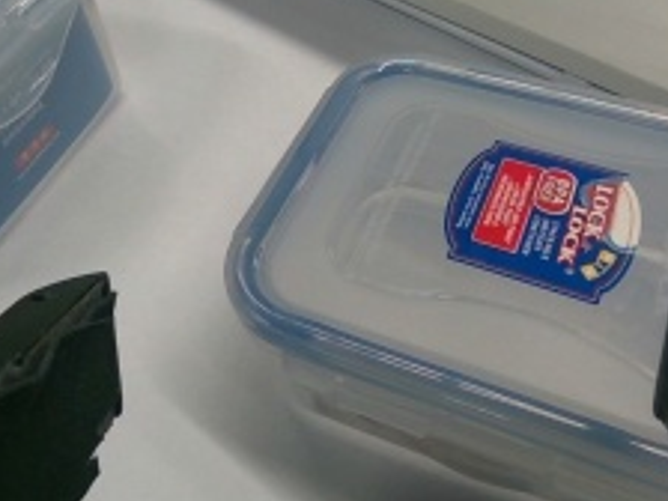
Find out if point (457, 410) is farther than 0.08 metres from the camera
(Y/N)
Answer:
Y.
